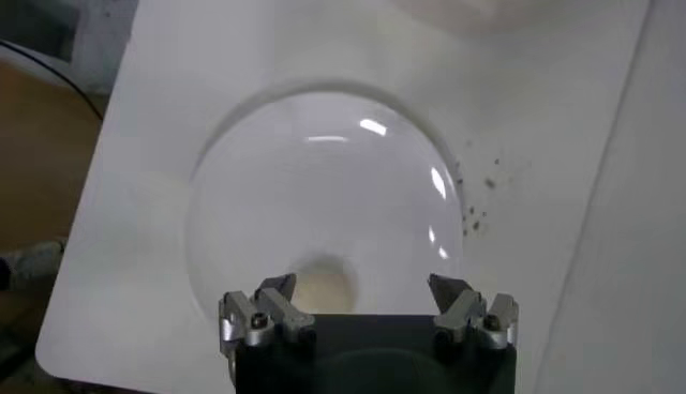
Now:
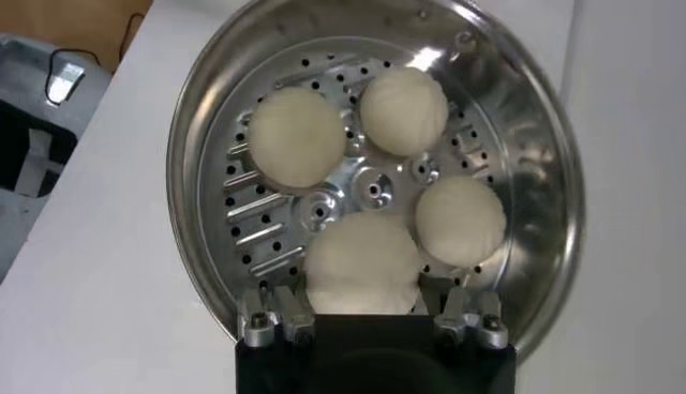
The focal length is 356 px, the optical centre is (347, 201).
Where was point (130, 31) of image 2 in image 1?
out of view
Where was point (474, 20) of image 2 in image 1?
out of view
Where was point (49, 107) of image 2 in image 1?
out of view
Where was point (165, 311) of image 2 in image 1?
out of view
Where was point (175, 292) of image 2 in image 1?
out of view
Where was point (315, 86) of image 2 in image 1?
out of view
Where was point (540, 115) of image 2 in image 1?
out of view
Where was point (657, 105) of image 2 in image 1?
out of view
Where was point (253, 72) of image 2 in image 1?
out of view
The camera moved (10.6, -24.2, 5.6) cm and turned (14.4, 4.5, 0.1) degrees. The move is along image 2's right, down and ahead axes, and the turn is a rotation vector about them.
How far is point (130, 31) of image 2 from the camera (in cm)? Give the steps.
Match in image 1: out of view, so can't triangulate
Depth by eye ≈ 109.2 cm
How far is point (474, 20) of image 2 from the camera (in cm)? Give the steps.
Match in image 1: out of view, so can't triangulate
Depth by eye ≈ 28.0 cm
